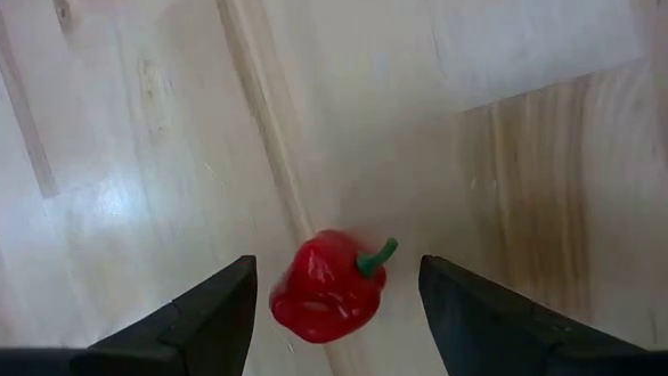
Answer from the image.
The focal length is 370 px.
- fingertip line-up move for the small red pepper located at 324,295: left 0.5 cm, down 0.1 cm
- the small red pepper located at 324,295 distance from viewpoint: 10.0 cm
